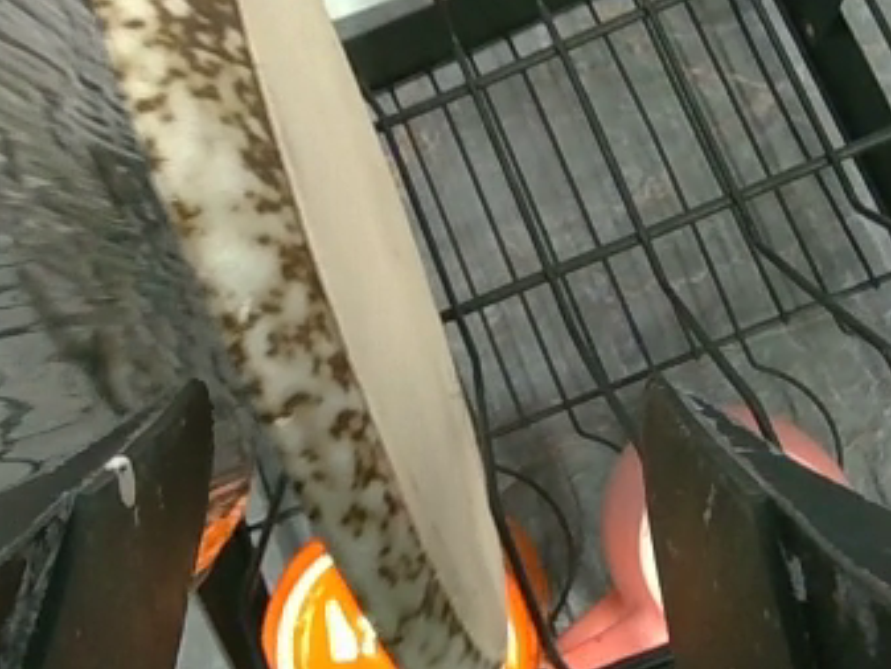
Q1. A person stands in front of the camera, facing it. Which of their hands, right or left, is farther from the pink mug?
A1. Right.

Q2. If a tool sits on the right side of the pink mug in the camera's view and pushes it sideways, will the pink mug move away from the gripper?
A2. No.

